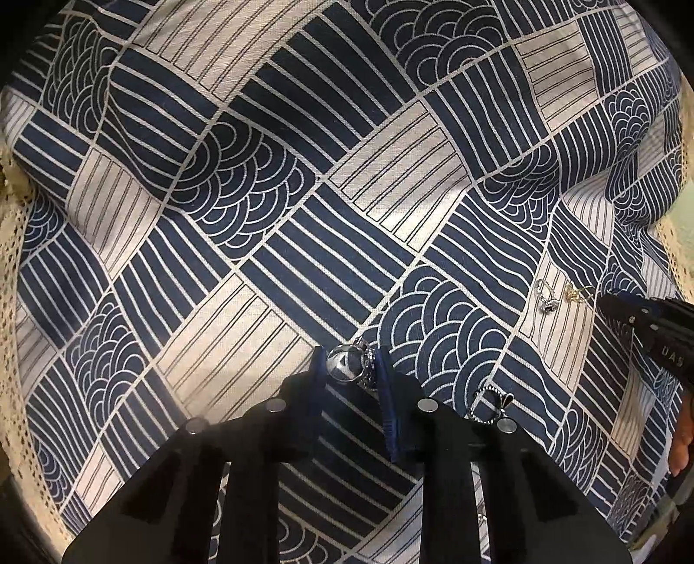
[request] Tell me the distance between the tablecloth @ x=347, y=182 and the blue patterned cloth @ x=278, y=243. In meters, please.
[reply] roughly 0.054 meters
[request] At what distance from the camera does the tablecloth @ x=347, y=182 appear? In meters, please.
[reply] roughly 0.149 meters
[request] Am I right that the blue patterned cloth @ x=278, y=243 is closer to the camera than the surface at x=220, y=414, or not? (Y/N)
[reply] N
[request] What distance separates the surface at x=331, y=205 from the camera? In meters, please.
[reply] roughly 0.153 meters
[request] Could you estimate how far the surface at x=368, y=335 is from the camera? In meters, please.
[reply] roughly 0.130 meters
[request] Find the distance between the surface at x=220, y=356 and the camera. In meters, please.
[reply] roughly 0.121 meters
